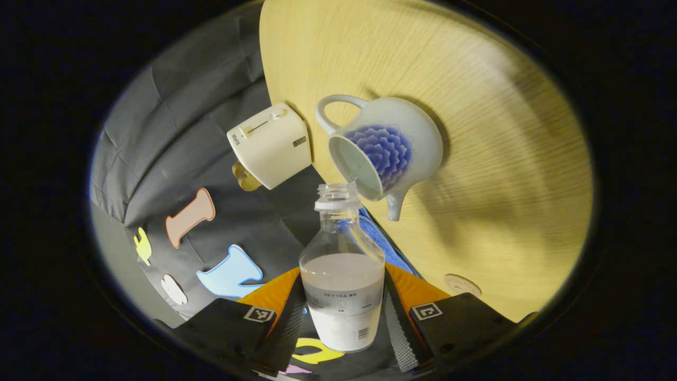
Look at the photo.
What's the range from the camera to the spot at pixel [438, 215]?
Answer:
approximately 18.6 cm
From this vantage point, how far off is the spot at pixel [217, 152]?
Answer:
approximately 50.6 cm
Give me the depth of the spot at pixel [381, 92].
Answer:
approximately 13.0 cm
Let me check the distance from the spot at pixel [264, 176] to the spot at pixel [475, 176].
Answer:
approximately 42.7 cm
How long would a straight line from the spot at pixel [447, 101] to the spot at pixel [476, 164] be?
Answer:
approximately 5.9 cm
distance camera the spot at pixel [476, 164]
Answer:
approximately 10.0 cm
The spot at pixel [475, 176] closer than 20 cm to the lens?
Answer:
yes
